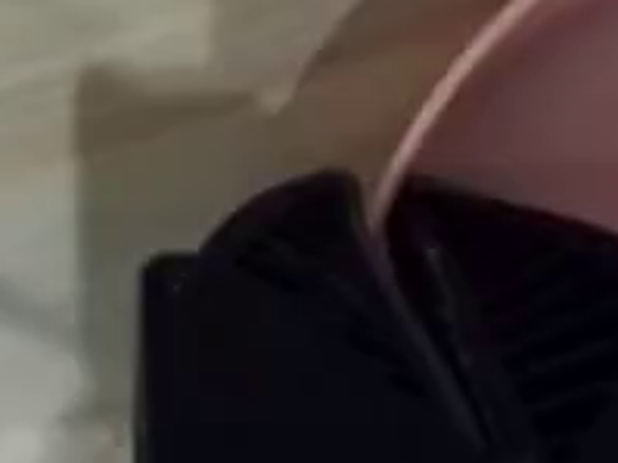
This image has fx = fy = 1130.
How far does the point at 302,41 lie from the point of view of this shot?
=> 0.21 m.
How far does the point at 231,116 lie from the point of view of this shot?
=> 0.21 m.
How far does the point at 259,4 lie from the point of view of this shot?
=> 0.20 m.
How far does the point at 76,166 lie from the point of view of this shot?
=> 0.21 m.
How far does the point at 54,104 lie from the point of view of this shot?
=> 0.20 m.
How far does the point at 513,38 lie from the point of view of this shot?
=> 0.21 m.
